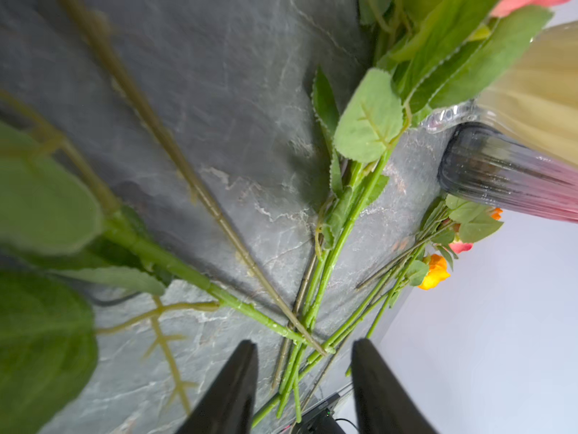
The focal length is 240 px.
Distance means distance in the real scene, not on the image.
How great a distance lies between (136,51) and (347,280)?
234 millimetres

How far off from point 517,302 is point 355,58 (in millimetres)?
743

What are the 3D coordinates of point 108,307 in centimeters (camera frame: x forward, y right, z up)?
(8.9, -6.3, -3.0)

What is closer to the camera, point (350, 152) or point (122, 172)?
point (122, 172)

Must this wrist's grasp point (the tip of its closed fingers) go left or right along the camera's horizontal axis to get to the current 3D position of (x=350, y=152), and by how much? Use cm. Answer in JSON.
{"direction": "right", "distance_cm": 2.3}

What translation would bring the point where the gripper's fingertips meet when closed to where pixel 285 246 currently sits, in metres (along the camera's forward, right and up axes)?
(0.051, -0.007, 0.033)

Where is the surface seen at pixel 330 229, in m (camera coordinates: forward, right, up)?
(0.149, 0.026, -0.007)

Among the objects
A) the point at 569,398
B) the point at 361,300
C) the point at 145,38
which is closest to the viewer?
the point at 145,38

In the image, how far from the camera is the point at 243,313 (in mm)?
139

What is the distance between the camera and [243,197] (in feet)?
0.35

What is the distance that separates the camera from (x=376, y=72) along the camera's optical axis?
0.270 ft

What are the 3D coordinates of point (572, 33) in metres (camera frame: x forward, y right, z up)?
(0.138, 0.172, 0.105)

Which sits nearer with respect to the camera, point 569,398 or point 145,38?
point 145,38

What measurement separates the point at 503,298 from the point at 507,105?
0.63 meters

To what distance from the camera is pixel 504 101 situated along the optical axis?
162 millimetres

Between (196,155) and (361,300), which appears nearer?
(196,155)

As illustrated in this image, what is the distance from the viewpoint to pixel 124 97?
0.217 ft

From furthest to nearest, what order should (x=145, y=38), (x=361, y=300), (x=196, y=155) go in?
(x=361, y=300) > (x=196, y=155) > (x=145, y=38)

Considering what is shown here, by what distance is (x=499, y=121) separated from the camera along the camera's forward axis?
17.1cm

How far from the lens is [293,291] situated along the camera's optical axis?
0.18 m

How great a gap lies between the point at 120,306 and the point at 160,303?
1.4 centimetres

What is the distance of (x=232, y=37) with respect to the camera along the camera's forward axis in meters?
0.08

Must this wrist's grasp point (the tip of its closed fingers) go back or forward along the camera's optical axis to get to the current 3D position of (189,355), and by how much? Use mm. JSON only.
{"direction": "forward", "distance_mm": 34}

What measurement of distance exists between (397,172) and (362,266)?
0.10 metres

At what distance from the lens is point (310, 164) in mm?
130

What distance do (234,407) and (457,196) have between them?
362 mm

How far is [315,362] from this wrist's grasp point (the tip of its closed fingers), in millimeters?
207
